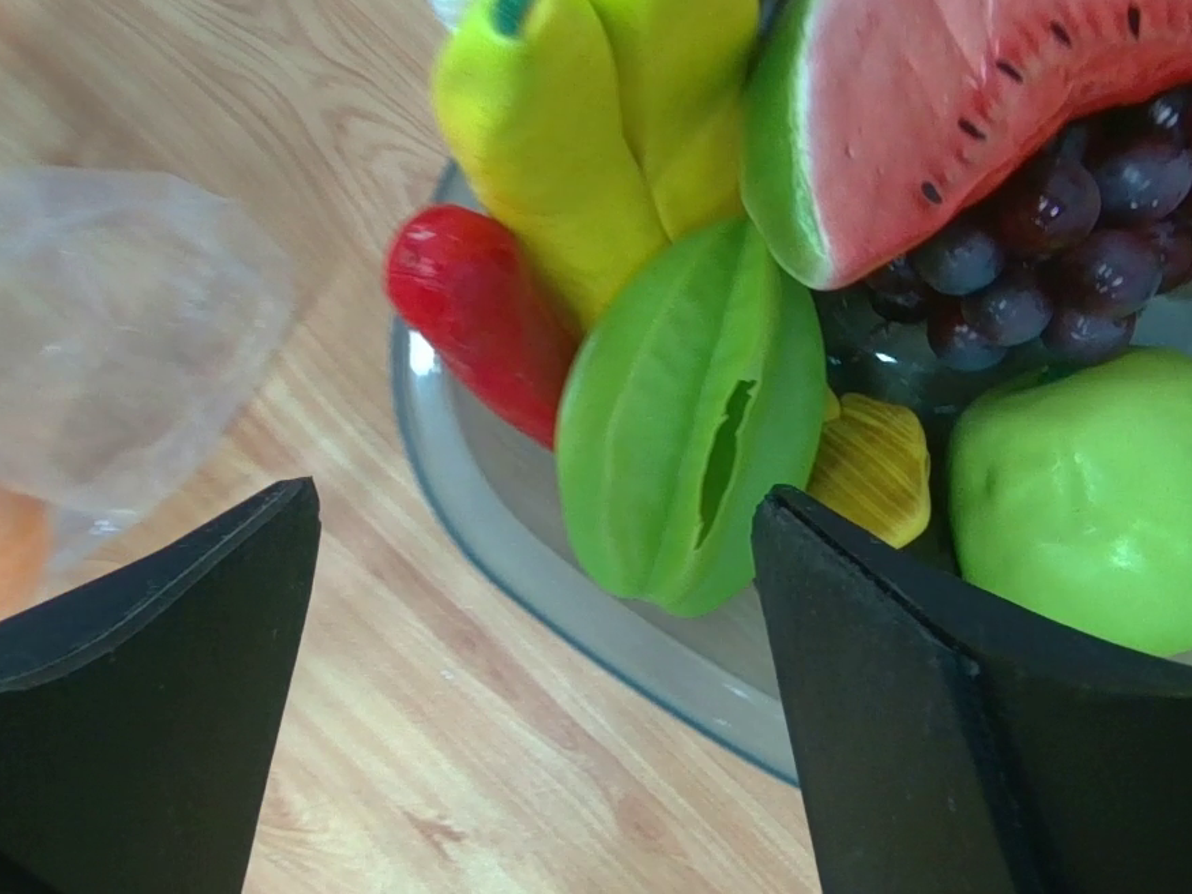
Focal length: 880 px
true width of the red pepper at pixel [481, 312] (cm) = 2.9
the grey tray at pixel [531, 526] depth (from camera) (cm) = 23.2
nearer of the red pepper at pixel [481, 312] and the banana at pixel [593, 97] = banana
